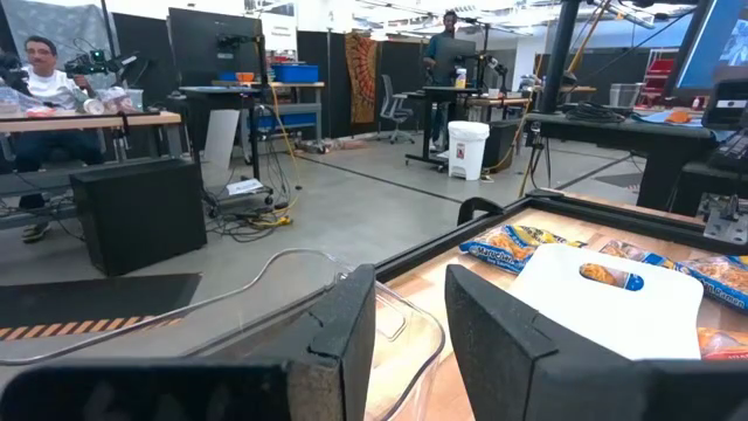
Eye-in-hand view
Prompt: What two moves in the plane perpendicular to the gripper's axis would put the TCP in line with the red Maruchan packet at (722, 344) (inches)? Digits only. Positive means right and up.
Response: 11.4, -6.4

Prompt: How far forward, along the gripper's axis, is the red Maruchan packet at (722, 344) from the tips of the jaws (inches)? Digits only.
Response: 6.8

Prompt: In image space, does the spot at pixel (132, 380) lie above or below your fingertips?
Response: below

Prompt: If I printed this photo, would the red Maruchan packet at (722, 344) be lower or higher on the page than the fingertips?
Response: lower

